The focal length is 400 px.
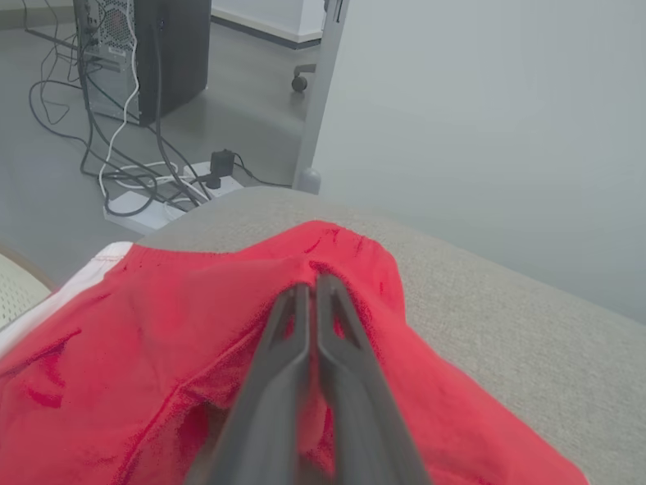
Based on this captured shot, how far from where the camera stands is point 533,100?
51.8 cm

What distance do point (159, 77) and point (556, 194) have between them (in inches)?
45.37

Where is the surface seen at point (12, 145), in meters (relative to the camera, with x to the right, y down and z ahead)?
(-0.830, -0.260, 1.059)

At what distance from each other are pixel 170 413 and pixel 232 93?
1744 mm

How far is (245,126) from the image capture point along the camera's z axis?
147.8cm

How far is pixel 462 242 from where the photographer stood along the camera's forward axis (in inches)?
25.35

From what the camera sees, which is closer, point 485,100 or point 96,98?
point 485,100

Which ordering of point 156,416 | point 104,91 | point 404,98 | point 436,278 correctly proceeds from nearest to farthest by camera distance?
point 156,416 < point 436,278 < point 404,98 < point 104,91

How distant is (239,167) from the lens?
1.162 meters

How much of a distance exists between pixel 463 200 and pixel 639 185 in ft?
0.718

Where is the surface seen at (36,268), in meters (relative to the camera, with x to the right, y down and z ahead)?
(-0.379, 0.035, 0.521)

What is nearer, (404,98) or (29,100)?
(404,98)

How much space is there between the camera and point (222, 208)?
1.145 ft

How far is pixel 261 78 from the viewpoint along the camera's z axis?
198.1 cm

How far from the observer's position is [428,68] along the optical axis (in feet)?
1.813

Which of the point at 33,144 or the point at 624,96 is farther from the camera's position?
the point at 33,144

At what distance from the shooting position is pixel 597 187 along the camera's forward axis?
1.748 ft

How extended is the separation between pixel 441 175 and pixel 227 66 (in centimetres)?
173.5

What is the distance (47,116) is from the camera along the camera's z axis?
1.211 m

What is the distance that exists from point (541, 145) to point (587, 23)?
14.5cm

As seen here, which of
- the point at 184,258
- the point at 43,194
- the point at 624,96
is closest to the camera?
the point at 184,258

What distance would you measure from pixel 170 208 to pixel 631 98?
85.1 centimetres

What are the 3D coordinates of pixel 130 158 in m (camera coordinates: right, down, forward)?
(-0.524, -0.227, 1.098)
